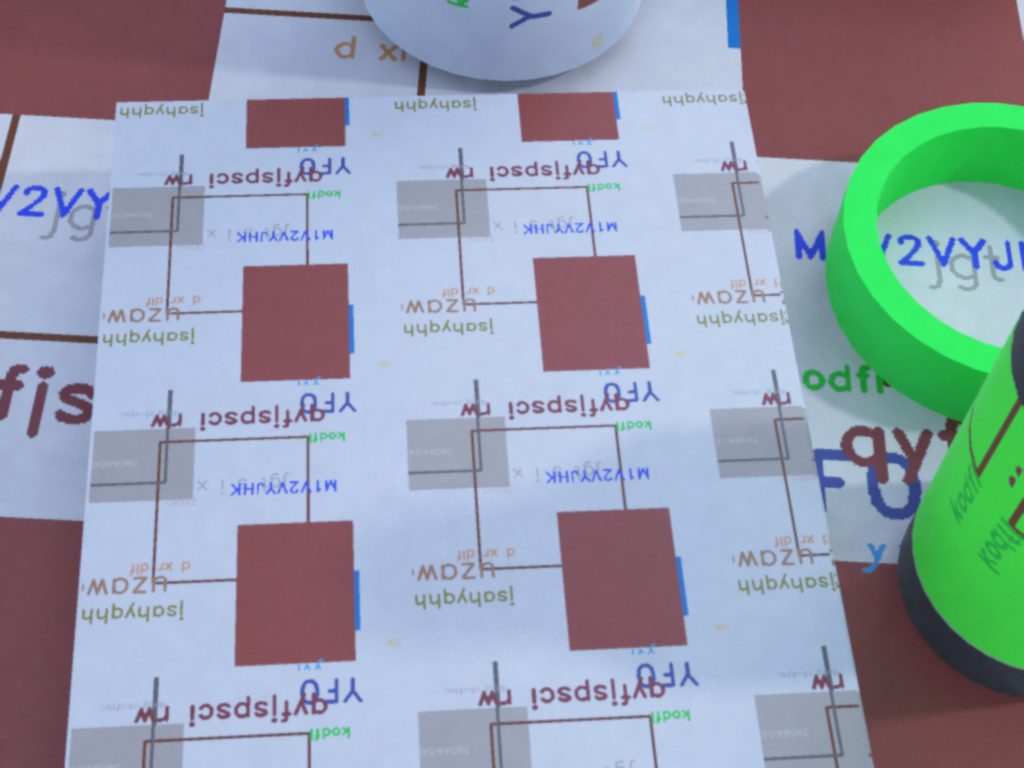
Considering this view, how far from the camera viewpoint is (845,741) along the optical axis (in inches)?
13.90

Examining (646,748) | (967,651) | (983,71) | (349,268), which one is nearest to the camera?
(646,748)

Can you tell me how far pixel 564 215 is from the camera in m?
0.43

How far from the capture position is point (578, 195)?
430 mm

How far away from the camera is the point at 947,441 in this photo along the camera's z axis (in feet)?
1.42

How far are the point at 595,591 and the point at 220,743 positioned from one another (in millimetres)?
88

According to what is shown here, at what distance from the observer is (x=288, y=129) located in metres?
0.44

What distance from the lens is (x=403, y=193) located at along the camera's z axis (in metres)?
0.43

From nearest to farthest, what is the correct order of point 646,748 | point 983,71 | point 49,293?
1. point 646,748
2. point 49,293
3. point 983,71

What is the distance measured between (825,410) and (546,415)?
3.40 inches

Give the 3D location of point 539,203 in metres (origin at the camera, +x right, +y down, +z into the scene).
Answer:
(0.007, -0.047, 0.428)

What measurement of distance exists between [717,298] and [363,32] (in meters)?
0.16

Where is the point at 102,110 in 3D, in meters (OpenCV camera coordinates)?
(-0.120, -0.080, 0.481)

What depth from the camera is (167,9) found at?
504 mm

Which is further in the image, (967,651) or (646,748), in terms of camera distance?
(967,651)

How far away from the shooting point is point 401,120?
0.44m

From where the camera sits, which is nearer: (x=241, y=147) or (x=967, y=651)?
(x=967, y=651)

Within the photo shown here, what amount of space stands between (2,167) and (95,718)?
0.19 m

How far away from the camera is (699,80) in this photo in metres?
0.50

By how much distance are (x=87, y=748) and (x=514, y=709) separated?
3.54 inches

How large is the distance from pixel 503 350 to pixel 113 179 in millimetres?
113

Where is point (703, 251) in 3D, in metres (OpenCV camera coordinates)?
(0.049, -0.034, 0.422)
